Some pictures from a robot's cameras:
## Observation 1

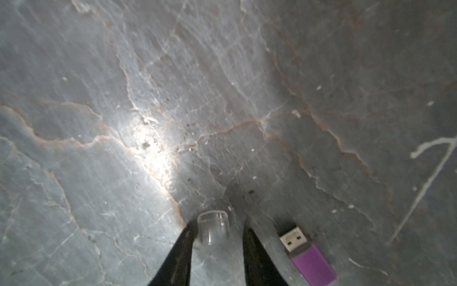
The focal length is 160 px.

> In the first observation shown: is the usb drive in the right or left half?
Right.
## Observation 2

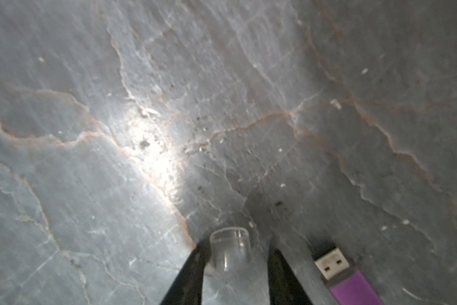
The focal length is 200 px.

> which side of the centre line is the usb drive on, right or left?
Right.
